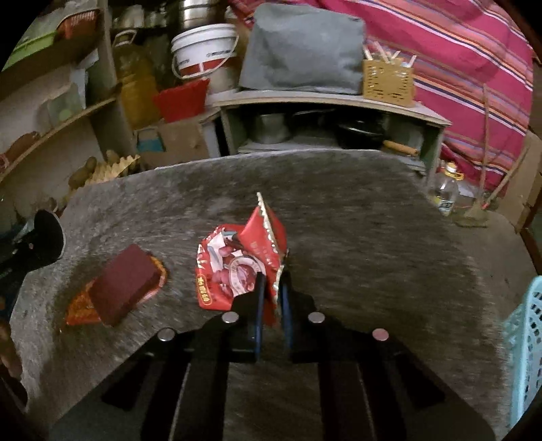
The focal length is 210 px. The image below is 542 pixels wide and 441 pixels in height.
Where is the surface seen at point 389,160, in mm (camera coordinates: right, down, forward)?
(192, -102, 290)

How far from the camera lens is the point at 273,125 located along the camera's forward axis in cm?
71.0

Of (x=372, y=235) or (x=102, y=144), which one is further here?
(x=102, y=144)

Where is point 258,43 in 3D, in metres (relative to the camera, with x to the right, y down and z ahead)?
(-0.048, -0.666, 0.561)

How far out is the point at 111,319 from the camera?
13.1 cm

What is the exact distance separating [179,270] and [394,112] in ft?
2.108

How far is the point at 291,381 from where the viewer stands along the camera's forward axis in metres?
0.109

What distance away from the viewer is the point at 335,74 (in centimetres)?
51.4

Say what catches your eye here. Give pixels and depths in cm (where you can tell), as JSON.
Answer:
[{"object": "clear bottle", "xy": [445, 190]}, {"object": "orange wrapper", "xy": [80, 309]}, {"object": "low cabinet", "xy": [332, 102], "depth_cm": 50.6}, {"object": "crumpled red snack wrapper", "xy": [237, 268], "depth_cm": 14.3}, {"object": "light blue basket", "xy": [525, 339]}, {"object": "dark red box", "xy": [125, 285], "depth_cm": 15.4}]

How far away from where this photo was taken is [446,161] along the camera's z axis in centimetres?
75.0

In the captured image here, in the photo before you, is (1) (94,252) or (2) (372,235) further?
(1) (94,252)

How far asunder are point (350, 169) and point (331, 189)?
60mm

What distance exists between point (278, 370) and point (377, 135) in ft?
2.227

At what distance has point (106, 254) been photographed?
208 mm

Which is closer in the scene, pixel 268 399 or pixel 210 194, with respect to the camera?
pixel 268 399

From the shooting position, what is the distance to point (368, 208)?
22.1 cm

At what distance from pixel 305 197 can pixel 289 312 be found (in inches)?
7.14

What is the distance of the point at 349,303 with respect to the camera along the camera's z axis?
5.75 inches
